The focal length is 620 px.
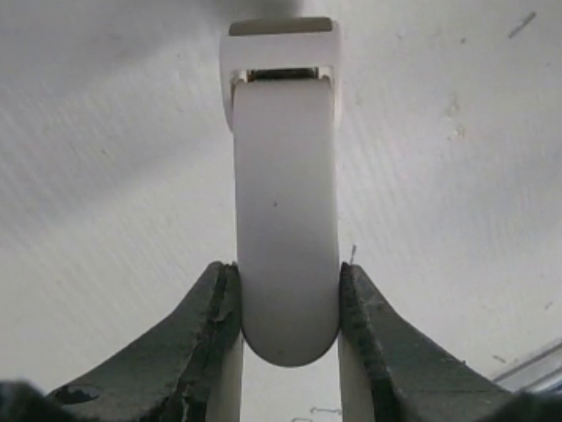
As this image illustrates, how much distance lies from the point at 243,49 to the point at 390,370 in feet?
0.27

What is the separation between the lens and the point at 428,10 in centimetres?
20.7

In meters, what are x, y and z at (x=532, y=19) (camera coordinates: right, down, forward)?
(0.093, -0.070, 0.223)

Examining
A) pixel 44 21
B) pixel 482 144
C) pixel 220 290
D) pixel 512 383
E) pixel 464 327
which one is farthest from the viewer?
pixel 512 383

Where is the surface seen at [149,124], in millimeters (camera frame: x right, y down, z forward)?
(-42, -28, 200)

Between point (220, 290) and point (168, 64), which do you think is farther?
point (168, 64)

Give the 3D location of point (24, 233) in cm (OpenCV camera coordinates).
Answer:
(-8.6, 0.7, 21.0)

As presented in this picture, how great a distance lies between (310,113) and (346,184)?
0.11 meters

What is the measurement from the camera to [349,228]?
258 mm

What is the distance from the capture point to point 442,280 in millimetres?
301

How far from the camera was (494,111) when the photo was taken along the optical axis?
0.24 m

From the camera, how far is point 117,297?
9.44 inches

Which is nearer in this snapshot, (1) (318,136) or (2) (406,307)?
(1) (318,136)

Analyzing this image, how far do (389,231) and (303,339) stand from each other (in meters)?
0.14

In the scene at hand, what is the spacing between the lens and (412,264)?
0.29m

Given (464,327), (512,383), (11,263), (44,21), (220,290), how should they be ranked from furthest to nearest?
1. (512,383)
2. (464,327)
3. (11,263)
4. (44,21)
5. (220,290)

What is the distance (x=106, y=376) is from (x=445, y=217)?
218 mm

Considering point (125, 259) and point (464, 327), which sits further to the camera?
point (464, 327)

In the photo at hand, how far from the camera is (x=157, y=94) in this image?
19.5 centimetres

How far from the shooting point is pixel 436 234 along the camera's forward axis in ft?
0.91

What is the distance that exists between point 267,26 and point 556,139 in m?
0.18

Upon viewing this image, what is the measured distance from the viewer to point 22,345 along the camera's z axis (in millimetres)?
239

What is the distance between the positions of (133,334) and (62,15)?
0.437 ft
